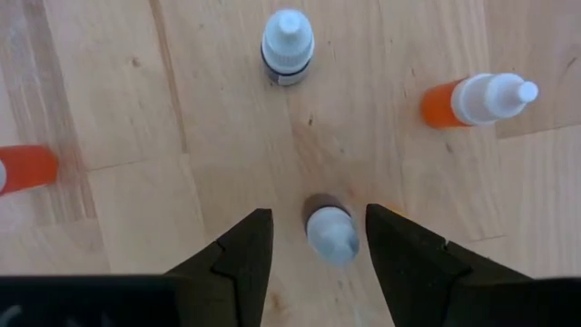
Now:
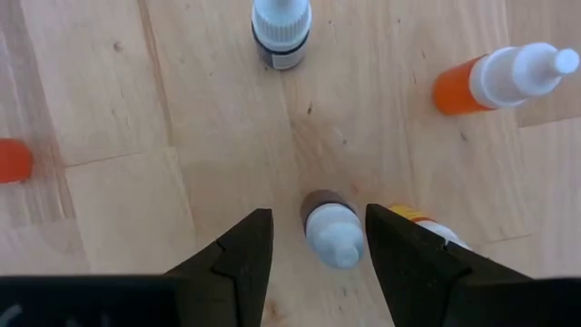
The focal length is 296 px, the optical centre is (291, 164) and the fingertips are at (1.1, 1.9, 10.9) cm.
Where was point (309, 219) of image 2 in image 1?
[310, 221]
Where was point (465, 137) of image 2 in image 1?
[449, 147]
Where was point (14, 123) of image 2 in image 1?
[41, 131]
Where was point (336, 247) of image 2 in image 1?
[334, 246]
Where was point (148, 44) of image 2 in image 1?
[164, 60]
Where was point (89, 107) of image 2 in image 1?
[109, 117]
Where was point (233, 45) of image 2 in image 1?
[243, 63]
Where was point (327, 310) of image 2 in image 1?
[324, 301]
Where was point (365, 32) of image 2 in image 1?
[361, 52]
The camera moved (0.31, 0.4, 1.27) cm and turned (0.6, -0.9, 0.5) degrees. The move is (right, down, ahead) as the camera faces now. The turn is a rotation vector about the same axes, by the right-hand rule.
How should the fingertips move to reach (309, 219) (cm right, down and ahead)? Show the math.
In image 1: (310, 221)
Lens distortion: small
With the camera's turn undone = (310, 221) rotated by (-0.6, 0.9, -0.5) degrees = (315, 224)
Disparity in x = 315 − 309 = 6 px, too small to triangulate
Depth ≈ 10.3 cm
Right of the camera = (x − centre x) × depth ÷ focal length = (309 − 291) × 10.3 ÷ 296 = 0.6 cm
Down from the camera = (y − centre y) × depth ÷ focal length = (219 − 164) × 10.3 ÷ 296 = 1.9 cm
Offset = (right, down, depth) − fingertips = (0.6, 1.9, 10.3) − (1.1, 1.9, 10.9) = (-0.5, 0.0, -0.6) cm
Between the fingers? yes
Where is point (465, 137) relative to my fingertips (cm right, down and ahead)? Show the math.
In image 1: (449, 147)
Lens distortion: small
With the camera's turn undone = (449, 147) rotated by (-0.6, 0.9, -0.5) degrees = (455, 149)
Disparity in y = 149 − 137 = 12 px
Pixels from centre = 149 − 164 = -15 px
Depth = (focal length × move down − pixels from centre × move ahead) ÷ disparity = (296 × 0.4 − (-15) × 1.27) ÷ 12 = (118.4 − (-19.05)) ÷ 12 = 137.45 ÷ 12 = 11.5 cm
Right of the camera = (x − centre x) × depth ÷ focal length = (465 − 291) × 11.5 ÷ 296 = 6.8 cm
Down from the camera = (y − centre y) × depth ÷ focal length = (137 − 164) × 11.5 ÷ 296 = -1.0 cm
Offset = (right, down, depth) − fingertips = (6.8, -1.0, 11.5) − (1.1, 1.9, 10.9) = (5.7, -2.9, 0.6) cm
Between the fingers? no
